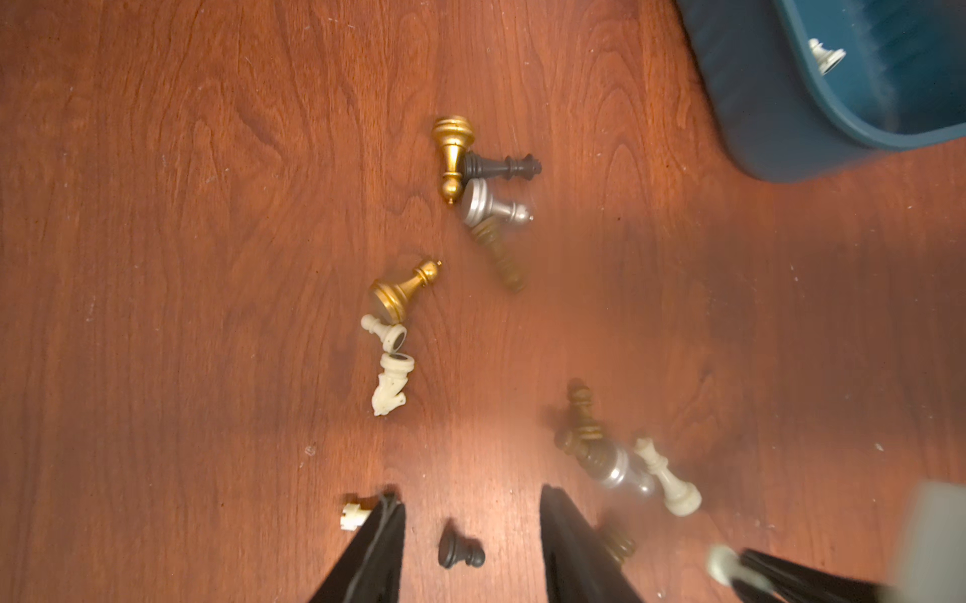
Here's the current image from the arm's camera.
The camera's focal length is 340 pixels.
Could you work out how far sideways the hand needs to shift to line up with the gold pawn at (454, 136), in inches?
Close to 0.5 in to the left.
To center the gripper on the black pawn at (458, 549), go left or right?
Left for the black pawn at (458, 549).
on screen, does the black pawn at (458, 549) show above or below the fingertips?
The black pawn at (458, 549) appears below the fingertips in the image.
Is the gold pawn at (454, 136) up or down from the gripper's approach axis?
It's up in the gripper's frame.
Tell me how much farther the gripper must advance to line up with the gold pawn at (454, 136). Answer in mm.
149 mm forward.
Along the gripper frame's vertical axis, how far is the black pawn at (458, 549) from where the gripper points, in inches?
Shift 3.8 in down.
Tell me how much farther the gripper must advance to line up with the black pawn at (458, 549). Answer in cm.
4.0 cm along the approach axis.
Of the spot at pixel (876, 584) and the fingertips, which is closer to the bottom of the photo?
The spot at pixel (876, 584) is closer to the bottom edge than the fingertips.
